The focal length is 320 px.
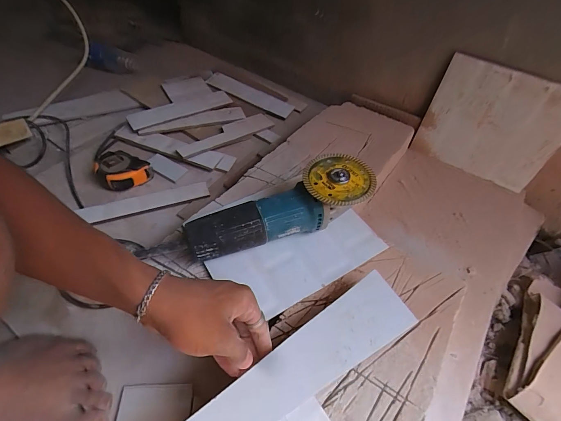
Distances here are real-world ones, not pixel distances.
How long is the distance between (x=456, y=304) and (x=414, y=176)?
1.130 ft

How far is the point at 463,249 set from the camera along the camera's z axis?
59.8 cm

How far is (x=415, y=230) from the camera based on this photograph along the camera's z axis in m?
0.62

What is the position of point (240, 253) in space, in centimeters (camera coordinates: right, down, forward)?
(-5.7, 6.1, 45.8)

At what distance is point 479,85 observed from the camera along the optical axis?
2.067ft

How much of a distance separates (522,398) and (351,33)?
0.75 meters

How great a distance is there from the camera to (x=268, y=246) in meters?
0.47

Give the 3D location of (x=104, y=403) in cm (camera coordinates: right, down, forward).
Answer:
(-21.8, 24.0, 40.2)

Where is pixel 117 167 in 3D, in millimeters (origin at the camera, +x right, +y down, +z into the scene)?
(-309, -82, 614)

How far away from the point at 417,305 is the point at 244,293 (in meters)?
0.26

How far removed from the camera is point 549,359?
55.3cm

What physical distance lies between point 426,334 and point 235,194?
0.35 metres

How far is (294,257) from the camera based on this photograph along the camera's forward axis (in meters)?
0.47

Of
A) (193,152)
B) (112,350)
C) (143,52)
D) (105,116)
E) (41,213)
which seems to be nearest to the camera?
(41,213)

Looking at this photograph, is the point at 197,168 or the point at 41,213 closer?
the point at 41,213

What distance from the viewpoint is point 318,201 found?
1.445 feet

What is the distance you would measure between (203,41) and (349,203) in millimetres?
819

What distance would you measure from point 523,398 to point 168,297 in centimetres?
60.5

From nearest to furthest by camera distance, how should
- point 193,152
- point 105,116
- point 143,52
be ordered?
1. point 193,152
2. point 105,116
3. point 143,52

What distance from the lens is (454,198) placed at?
0.68m

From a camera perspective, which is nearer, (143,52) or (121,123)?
(121,123)

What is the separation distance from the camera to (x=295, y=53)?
82.2 centimetres
